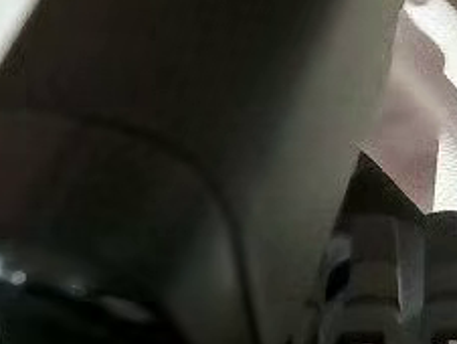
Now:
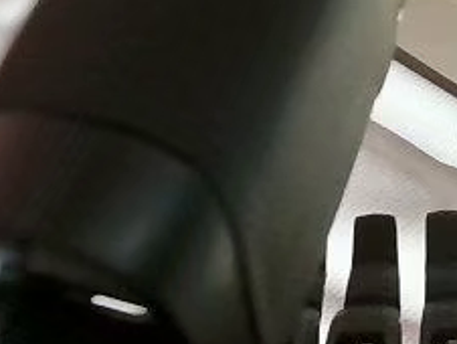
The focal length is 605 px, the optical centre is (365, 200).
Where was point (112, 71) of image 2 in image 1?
on the gripper
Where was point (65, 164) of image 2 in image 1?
on the gripper
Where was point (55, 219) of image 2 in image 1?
on the gripper
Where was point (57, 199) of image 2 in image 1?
on the gripper
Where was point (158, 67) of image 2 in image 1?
on the gripper
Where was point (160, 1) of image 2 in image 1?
on the gripper
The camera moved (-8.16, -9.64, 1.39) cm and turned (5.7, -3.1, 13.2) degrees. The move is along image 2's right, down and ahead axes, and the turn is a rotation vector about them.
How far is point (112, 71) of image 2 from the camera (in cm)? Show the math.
In image 1: it moves with the camera, so can't triangulate
Depth ≈ 5.3 cm
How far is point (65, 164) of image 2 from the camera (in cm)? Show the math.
In image 1: it moves with the camera, so can't triangulate
Depth ≈ 5.1 cm
